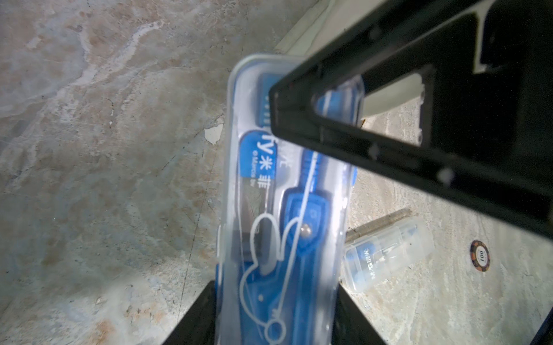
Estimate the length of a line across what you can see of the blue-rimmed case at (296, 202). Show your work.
Actual size ≈ 4.9 cm
Edge pixels: (222, 197), (347, 206)
Size in the image = √((347 − 222)² + (206 − 197)²) = 125 px
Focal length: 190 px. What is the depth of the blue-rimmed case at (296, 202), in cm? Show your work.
Distance from the camera = focal length × actual size / size in the image = 190 × 4.9 / 125 = 7.4 cm
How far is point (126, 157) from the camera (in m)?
0.155
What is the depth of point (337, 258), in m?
0.075
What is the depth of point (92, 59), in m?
0.158
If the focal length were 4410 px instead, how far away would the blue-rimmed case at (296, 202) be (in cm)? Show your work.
Distance from the camera = focal length × actual size / size in the image = 4410 × 4.9 / 125 = 172.9 cm
